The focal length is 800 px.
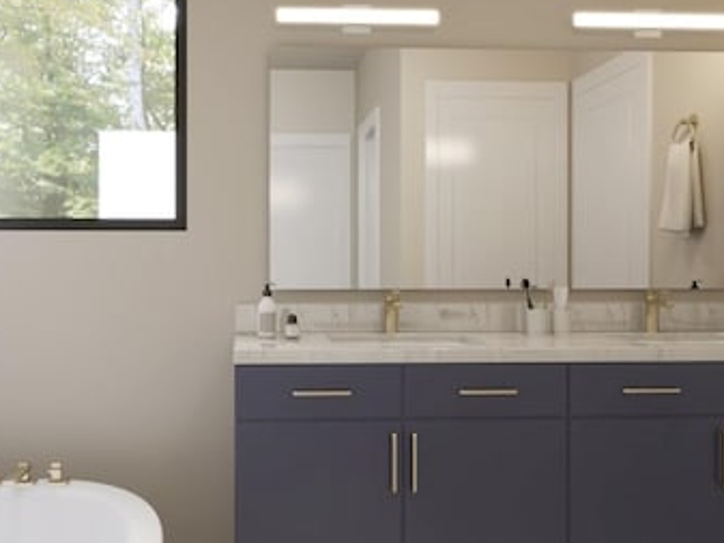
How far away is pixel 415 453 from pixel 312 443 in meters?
0.29

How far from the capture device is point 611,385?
2.37 metres

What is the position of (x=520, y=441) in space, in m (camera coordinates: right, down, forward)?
(0.44, 0.48, 2.32)

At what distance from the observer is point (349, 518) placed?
223 cm

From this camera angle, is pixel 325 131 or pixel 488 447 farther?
pixel 325 131

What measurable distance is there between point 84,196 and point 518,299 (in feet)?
5.22

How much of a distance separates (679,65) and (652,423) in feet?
4.43

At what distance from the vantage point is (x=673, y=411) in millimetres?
2393

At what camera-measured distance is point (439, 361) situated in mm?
2306

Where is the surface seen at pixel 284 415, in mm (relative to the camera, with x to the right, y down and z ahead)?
(-220, 403, 2226)

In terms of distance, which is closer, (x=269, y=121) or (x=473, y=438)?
(x=473, y=438)

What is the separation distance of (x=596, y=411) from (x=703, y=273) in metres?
0.93

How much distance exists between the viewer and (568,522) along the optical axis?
233cm

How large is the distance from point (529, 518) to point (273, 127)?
1.50 m

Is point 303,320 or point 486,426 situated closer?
point 486,426

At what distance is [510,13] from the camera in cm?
290

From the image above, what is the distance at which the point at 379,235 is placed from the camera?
9.22ft

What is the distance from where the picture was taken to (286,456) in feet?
7.28

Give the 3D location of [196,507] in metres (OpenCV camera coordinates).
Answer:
(-0.58, 0.83, 2.76)

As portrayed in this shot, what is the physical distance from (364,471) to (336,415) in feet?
0.57

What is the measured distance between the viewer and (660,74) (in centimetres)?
297
